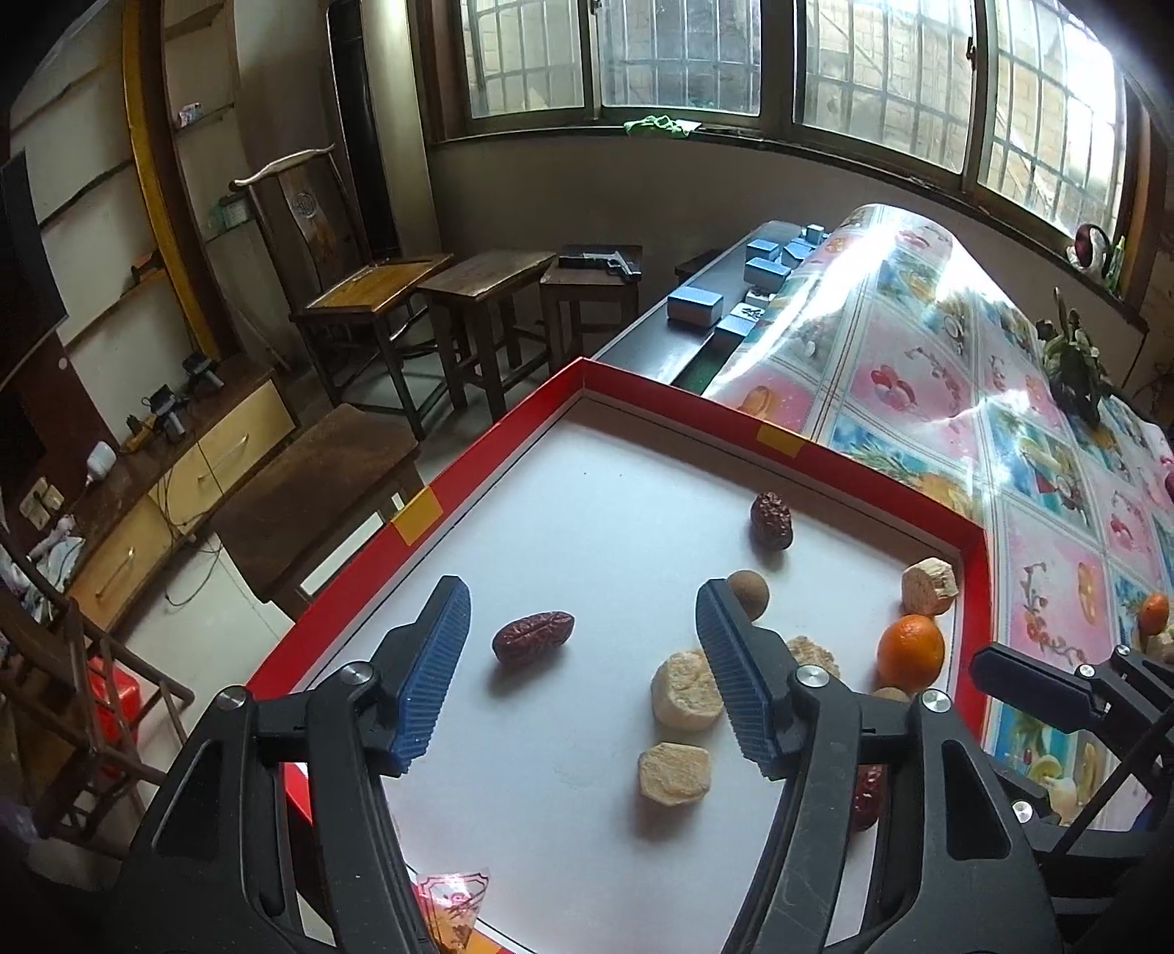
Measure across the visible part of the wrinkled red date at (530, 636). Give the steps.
Real span ≈ 3.2 cm
Edges: (496, 655), (570, 615)
Span in pixels = √((570 − 496)² + (655 − 615)²) = 84 px
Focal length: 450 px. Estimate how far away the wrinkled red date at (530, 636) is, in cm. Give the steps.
Depth = focal length × real span ÷ span in pixels = 450 × 3.2 ÷ 84 = 17.1 cm
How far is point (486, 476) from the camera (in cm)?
22.6
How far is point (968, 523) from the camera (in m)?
0.174
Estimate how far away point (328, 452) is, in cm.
70.6
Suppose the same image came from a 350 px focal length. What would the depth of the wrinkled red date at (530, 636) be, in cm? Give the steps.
Depth = focal length × real span ÷ span in pixels = 350 × 3.2 ÷ 84 = 13.3 cm
